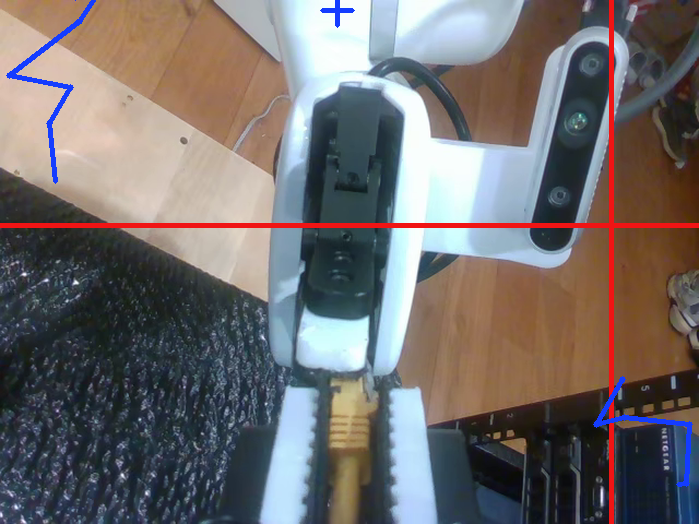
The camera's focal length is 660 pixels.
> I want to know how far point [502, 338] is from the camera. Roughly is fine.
~2121 millimeters
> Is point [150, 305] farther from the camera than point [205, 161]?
no
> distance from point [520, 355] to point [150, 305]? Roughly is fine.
~1812 millimeters
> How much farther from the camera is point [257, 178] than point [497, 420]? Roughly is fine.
~500 millimeters
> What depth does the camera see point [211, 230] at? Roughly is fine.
~665 millimeters
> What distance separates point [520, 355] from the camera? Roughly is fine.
~2153 millimeters
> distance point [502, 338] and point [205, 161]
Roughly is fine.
~1597 millimeters
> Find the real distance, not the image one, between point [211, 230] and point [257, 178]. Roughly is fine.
~91 millimeters
